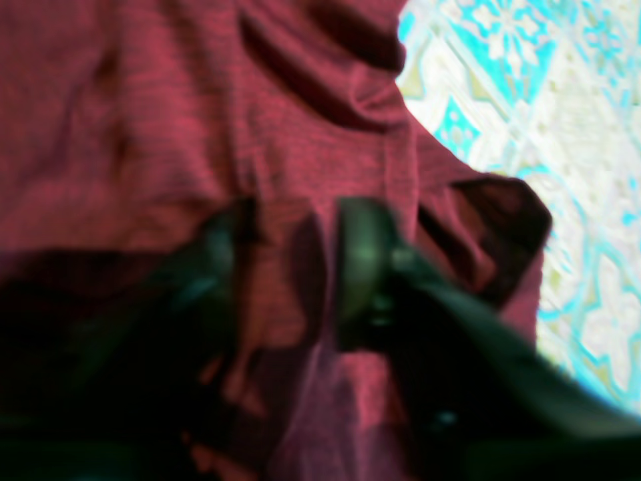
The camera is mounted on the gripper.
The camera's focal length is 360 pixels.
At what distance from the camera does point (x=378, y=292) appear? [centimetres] About 9 centimetres.
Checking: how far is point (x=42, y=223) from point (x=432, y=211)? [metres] About 0.13 metres.
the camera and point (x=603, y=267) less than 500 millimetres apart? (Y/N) Y.
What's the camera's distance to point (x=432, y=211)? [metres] About 0.15 metres.
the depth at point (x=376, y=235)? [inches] About 4 inches.
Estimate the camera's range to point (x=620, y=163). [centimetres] About 27 centimetres.
